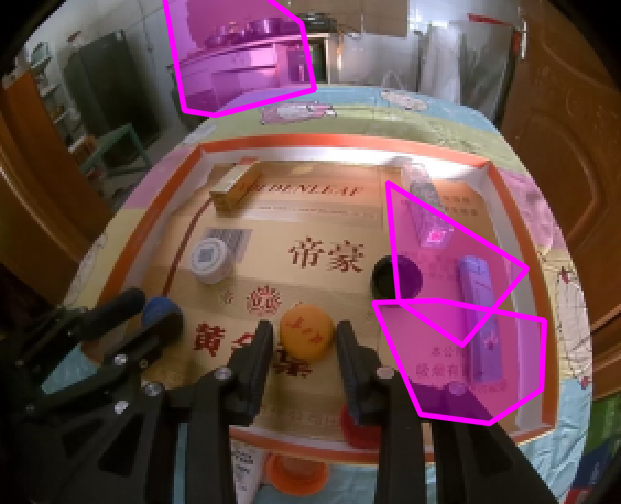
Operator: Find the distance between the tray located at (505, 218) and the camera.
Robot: 143 millimeters
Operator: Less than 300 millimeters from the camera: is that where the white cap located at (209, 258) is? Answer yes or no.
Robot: yes
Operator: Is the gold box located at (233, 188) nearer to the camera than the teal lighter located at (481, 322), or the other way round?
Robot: the teal lighter
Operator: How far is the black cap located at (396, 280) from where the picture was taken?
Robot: 133 millimeters
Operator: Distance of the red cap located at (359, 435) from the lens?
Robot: 97 millimeters
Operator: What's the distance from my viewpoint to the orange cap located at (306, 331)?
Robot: 119 millimeters
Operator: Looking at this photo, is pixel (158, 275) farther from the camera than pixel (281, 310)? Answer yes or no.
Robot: yes
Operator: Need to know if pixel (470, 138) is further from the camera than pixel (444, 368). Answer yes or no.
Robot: yes
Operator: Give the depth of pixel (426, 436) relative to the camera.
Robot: 92 millimeters
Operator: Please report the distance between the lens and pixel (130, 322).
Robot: 145 millimeters
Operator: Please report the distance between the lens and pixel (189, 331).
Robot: 138 millimeters
